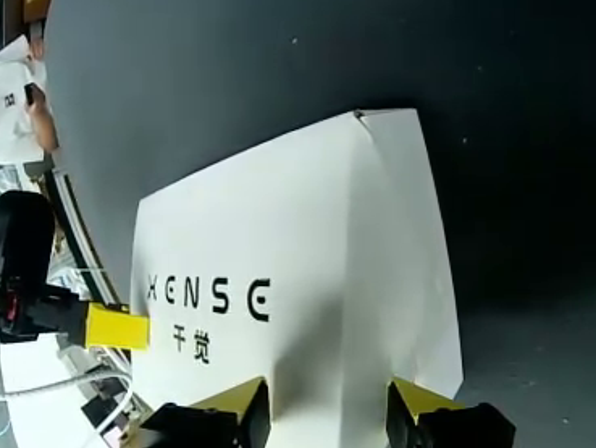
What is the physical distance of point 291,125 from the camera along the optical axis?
169mm

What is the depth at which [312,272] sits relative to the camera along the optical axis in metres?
0.110

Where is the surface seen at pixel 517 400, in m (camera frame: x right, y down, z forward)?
(0.117, 0.093, 0.135)

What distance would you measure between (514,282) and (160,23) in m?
0.278

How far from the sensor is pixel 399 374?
0.109 metres

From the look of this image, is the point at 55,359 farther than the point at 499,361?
Yes

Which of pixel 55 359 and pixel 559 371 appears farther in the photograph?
pixel 55 359

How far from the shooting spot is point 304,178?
0.384 feet

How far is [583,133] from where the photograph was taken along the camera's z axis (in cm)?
8.3

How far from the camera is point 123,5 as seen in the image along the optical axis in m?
0.237

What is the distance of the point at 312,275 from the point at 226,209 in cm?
6.2

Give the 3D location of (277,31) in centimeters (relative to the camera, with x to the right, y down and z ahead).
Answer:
(-1.2, -9.7, 15.2)

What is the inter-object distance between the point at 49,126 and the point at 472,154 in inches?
60.38

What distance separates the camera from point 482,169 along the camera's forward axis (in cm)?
11.5

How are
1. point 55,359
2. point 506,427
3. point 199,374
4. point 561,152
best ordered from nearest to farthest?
1. point 506,427
2. point 561,152
3. point 199,374
4. point 55,359

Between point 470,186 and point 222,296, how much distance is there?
116 millimetres

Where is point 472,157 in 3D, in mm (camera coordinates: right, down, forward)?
(66, -26, 116)

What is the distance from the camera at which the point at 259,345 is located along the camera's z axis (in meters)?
0.125

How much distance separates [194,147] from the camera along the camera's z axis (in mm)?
234

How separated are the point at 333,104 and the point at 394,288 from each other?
8.8 cm

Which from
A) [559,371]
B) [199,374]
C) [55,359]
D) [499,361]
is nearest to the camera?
[559,371]

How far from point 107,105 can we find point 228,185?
274mm

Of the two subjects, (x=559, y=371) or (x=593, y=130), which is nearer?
(x=593, y=130)
